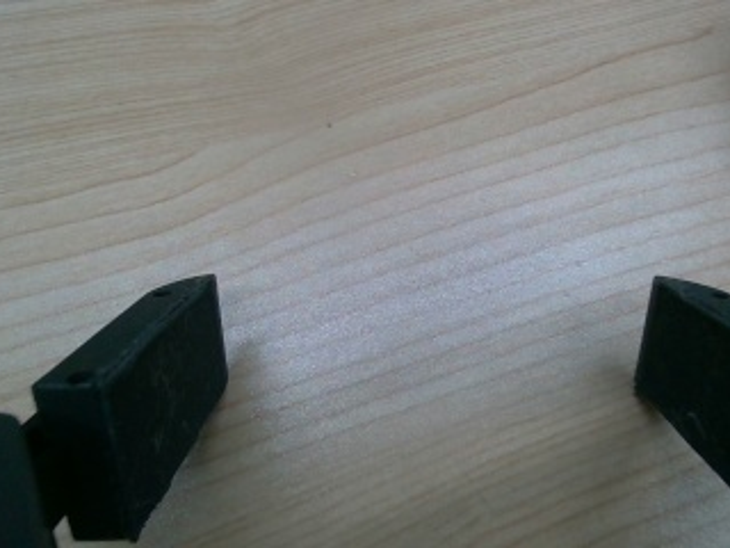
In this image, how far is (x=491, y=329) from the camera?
105mm

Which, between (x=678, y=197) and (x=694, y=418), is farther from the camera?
(x=678, y=197)

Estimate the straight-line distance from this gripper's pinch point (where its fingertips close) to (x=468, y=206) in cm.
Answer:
2.7

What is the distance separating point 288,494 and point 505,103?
111mm

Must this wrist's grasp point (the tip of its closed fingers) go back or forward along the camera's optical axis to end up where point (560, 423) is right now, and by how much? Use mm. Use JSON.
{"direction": "back", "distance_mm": 17}

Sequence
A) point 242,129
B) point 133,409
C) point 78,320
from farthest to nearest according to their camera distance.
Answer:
point 242,129, point 78,320, point 133,409

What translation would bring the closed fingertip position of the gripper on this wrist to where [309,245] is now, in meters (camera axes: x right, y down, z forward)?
(-0.027, -0.014, 0.003)

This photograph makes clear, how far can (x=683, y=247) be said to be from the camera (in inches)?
4.43

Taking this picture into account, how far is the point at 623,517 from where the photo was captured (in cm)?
8.8

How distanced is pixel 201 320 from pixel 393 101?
0.086m

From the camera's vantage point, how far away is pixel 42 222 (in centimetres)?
12.1

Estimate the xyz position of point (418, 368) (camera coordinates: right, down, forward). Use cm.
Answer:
(1.1, 2.0, 10.2)

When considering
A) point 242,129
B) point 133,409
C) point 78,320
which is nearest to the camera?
point 133,409

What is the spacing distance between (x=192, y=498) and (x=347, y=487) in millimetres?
29

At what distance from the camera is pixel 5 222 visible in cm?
12.2

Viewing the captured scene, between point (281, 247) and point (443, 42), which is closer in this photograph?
point (281, 247)

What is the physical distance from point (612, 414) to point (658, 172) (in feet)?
0.215

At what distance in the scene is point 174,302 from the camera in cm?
7.6

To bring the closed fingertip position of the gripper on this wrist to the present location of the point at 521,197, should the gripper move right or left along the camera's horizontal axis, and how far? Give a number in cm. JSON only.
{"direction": "right", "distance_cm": 2.5}

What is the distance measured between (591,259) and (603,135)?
39 millimetres

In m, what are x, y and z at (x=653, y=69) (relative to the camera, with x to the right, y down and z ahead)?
(0.084, -0.060, 0.140)

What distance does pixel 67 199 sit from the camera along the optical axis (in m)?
0.124

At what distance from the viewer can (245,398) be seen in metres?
0.100

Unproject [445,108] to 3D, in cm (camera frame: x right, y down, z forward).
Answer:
(2.2, -4.5, 13.5)

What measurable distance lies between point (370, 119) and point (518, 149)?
0.132 ft

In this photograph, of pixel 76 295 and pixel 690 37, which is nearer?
pixel 76 295

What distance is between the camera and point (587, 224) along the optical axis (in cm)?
11.6
